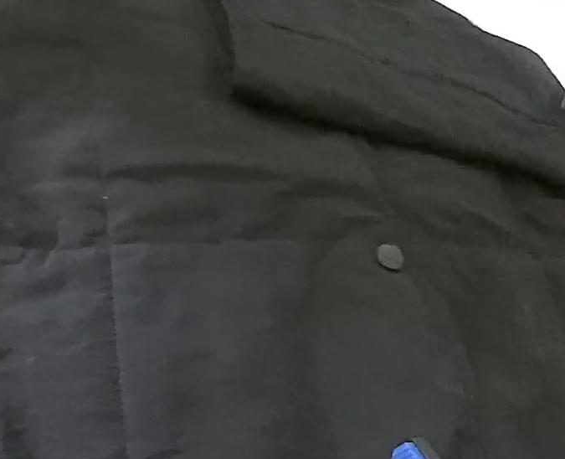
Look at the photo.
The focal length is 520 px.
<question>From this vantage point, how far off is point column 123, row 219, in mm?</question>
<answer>Depth: 224 mm.</answer>
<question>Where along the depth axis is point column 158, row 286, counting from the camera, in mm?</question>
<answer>Maybe 209 mm.</answer>
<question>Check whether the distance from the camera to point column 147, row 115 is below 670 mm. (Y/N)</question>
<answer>Y.</answer>
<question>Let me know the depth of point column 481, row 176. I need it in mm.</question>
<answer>Point column 481, row 176 sits about 356 mm away.</answer>
